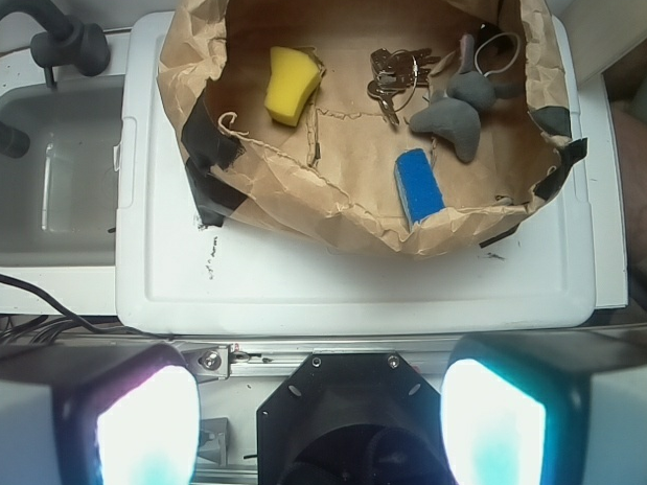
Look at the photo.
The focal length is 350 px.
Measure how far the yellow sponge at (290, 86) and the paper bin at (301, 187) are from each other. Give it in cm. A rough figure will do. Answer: 14
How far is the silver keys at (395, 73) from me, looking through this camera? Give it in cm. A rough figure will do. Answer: 30
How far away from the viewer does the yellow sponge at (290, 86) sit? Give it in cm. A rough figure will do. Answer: 27
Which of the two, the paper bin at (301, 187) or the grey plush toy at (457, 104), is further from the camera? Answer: grey plush toy
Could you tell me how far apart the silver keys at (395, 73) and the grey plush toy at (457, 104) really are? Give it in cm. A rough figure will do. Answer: 7
